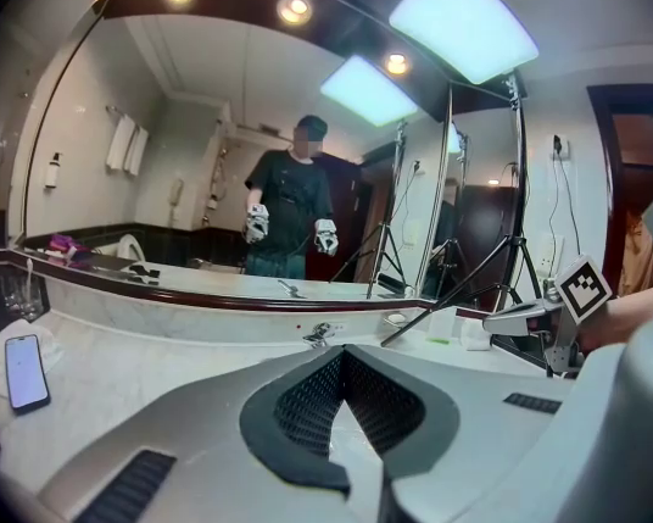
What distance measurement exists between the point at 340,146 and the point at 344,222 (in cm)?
87.5

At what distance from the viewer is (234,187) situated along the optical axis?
195.4 centimetres

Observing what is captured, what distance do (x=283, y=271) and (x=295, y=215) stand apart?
35.3 cm

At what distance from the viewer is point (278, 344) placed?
472 millimetres

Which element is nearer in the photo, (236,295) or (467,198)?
(236,295)

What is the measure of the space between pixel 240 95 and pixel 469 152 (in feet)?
6.351

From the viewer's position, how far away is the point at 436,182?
907 mm

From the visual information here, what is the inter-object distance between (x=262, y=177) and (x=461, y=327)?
1.202m

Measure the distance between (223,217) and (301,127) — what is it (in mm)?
1524

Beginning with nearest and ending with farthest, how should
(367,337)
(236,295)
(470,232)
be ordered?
(236,295)
(367,337)
(470,232)

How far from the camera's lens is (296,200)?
41.04 inches

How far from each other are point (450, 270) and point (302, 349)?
81.6 centimetres

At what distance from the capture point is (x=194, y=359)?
341 mm

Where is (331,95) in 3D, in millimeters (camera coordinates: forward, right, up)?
(697, 12, 801)

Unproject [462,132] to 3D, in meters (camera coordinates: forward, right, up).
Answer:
(0.743, 0.764, 0.736)

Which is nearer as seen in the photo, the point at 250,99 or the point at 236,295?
the point at 236,295

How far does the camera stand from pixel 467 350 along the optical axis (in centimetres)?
53.5

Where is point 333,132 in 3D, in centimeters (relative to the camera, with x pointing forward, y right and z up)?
(170.7, 5.2, 138.3)

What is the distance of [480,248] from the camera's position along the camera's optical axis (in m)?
0.731

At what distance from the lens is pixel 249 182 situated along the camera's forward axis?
95.5cm

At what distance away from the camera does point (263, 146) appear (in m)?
1.954

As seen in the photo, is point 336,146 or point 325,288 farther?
point 336,146

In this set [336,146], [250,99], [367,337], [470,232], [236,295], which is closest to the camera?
[236,295]
